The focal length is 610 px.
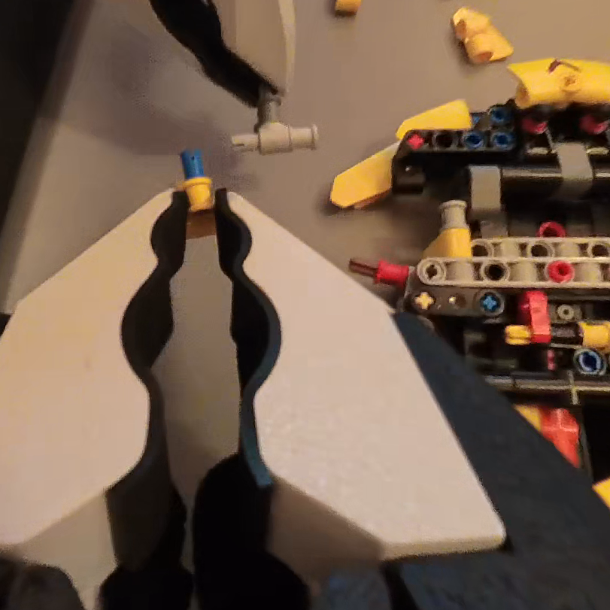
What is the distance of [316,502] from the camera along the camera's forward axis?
0.230 feet

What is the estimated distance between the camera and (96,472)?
0.227 ft

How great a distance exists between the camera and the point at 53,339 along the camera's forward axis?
8.6 centimetres

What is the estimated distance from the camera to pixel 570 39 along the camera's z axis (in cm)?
21.8

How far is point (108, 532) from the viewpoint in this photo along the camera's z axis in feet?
0.226

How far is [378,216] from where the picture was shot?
19.7 centimetres

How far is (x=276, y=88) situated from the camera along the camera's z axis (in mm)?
164
